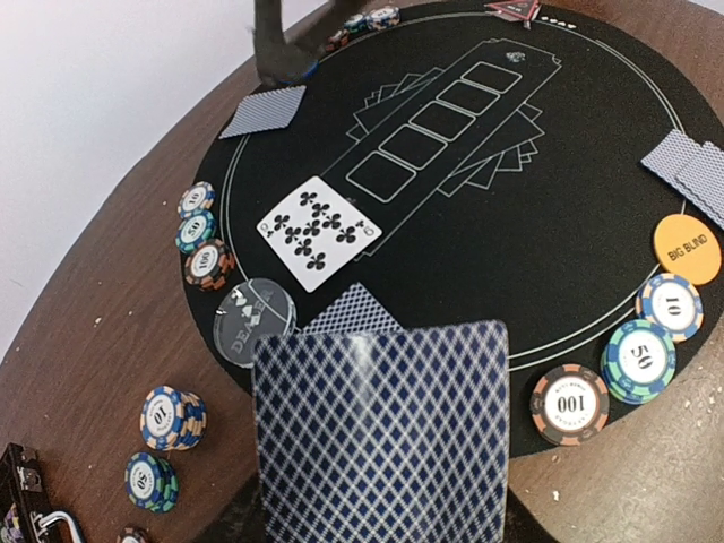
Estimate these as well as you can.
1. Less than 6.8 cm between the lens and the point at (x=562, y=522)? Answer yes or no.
no
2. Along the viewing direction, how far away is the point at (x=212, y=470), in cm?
21.0 cm
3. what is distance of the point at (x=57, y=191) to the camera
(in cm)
35.4 cm
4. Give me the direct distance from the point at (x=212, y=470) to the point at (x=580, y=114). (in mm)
364 mm
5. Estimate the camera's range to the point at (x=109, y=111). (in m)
0.360 m
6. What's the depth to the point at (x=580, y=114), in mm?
244 mm
